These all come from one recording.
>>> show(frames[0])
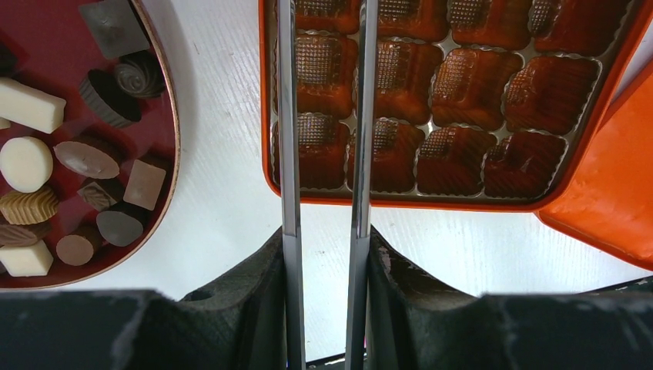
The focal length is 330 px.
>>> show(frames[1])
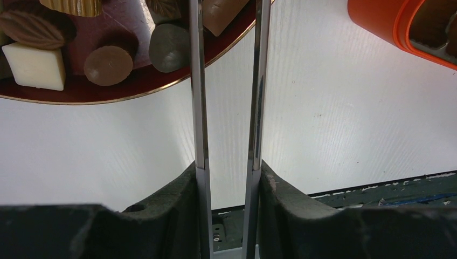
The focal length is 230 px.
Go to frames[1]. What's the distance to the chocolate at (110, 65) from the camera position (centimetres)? approx. 15.3 cm
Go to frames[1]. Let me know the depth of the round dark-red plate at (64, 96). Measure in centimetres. approx. 16.0 cm
